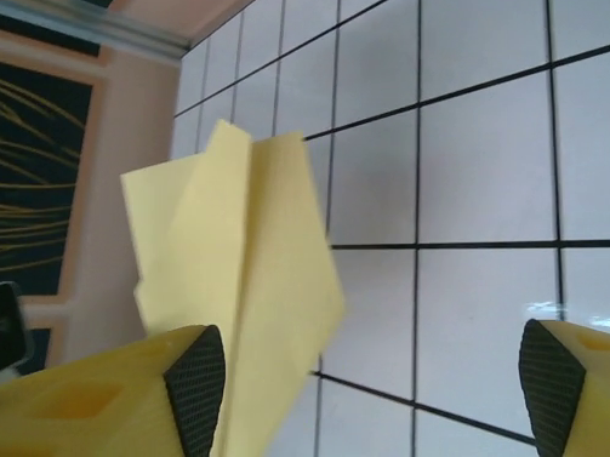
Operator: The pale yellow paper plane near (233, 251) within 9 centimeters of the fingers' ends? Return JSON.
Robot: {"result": false}
